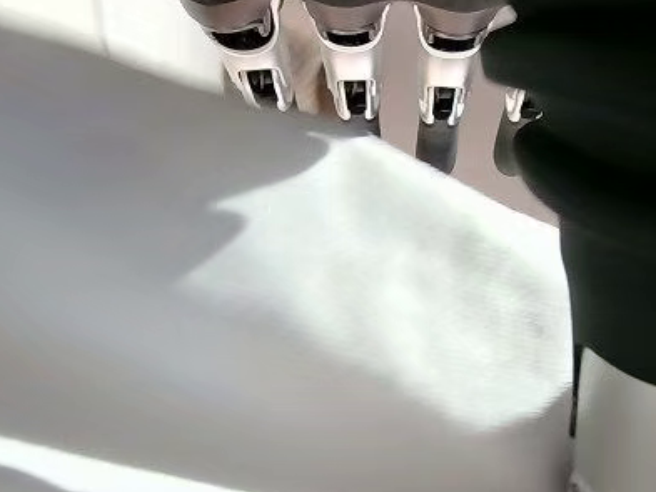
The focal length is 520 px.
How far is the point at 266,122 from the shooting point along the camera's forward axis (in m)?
0.123

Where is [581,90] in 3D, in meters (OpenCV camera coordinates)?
(0.025, -0.015, 0.050)

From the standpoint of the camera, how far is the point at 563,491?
0.077m

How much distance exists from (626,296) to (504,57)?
30 millimetres

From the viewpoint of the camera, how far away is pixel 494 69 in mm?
61

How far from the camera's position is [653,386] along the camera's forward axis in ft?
0.188

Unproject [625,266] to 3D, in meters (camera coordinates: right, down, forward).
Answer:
(0.033, 0.002, 0.054)

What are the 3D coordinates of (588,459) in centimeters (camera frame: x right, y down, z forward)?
(3.9, 3.2, 7.2)

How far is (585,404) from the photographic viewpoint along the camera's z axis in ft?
0.233

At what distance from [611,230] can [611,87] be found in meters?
0.015

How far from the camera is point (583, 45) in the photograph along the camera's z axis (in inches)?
1.93

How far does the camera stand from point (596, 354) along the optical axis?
0.064 meters

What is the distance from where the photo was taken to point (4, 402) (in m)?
0.124

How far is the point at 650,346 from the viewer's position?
5.6 centimetres
